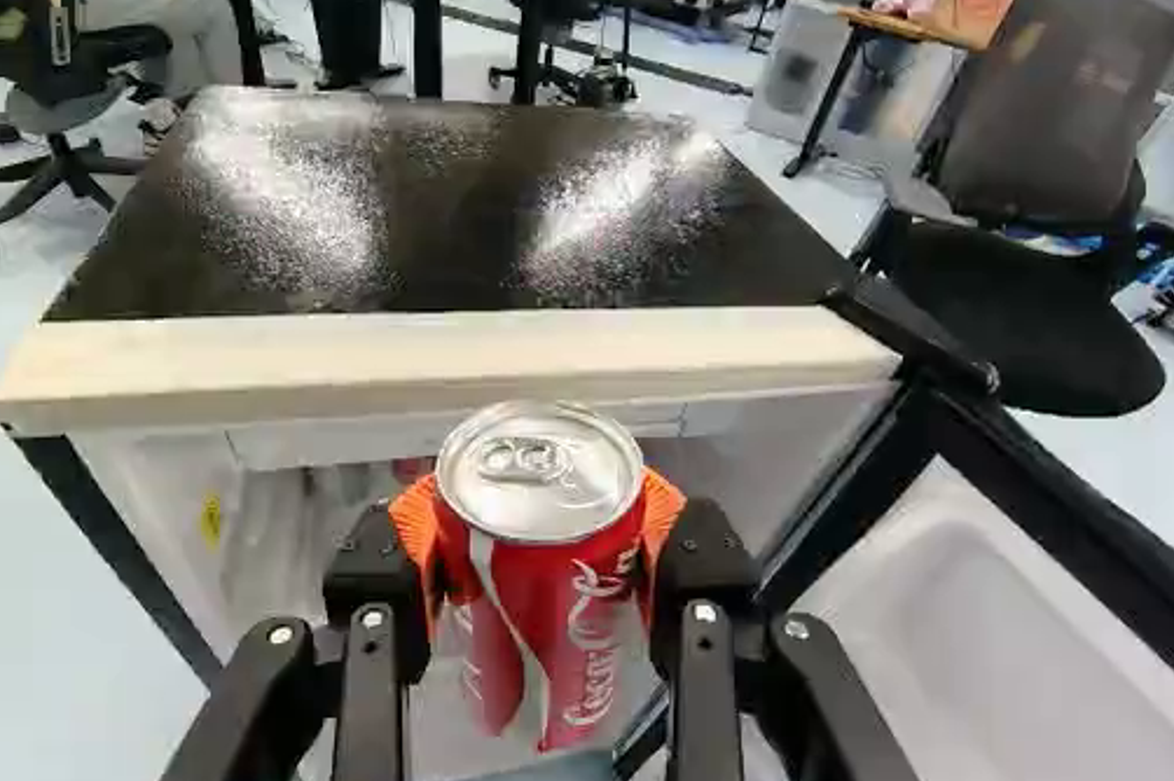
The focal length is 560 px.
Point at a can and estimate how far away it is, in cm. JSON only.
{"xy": [536, 478], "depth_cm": 14.3}
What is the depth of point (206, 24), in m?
1.591
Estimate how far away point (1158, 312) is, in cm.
209.9
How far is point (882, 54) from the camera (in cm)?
278.4
